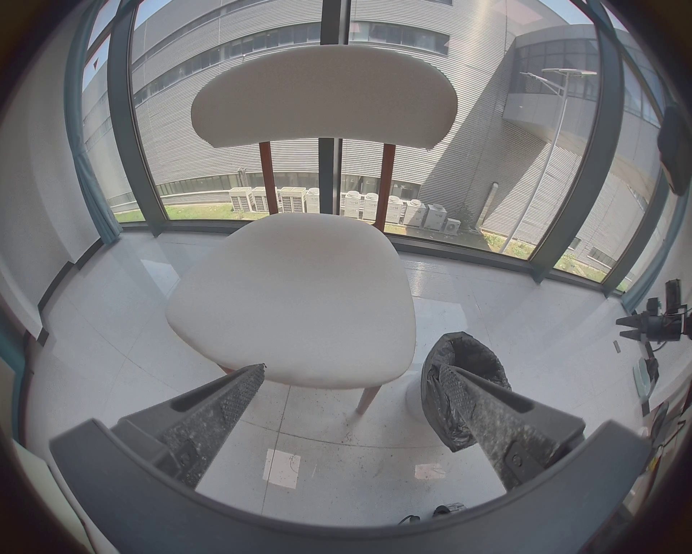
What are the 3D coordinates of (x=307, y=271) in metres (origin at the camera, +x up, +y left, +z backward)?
(0.010, 0.062, -0.301)

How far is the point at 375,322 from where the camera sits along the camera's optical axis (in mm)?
248

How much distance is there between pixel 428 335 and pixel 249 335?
0.656 m

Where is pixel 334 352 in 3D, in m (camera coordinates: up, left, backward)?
(-0.089, 0.014, -0.214)

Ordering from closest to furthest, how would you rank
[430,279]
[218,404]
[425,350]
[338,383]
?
[218,404]
[338,383]
[425,350]
[430,279]

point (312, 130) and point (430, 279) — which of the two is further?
point (430, 279)

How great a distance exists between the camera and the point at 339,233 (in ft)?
1.242

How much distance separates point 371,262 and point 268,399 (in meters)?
0.520

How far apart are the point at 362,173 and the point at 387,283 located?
0.657m

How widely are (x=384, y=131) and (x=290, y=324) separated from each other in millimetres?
332

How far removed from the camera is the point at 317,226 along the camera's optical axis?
0.394m

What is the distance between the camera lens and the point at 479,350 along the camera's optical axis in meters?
0.429

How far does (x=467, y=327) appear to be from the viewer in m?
0.701

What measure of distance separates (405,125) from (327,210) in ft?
1.920

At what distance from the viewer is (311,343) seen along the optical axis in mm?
219

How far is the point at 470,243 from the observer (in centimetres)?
97.8

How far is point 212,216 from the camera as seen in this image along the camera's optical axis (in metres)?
1.022

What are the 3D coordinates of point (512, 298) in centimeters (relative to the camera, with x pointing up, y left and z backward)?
(-11.1, -91.4, -81.8)

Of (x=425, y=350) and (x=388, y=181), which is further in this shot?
(x=425, y=350)

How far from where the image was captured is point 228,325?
8.79 inches

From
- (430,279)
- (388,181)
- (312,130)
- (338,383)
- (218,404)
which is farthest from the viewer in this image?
(430,279)

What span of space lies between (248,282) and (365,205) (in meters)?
0.738
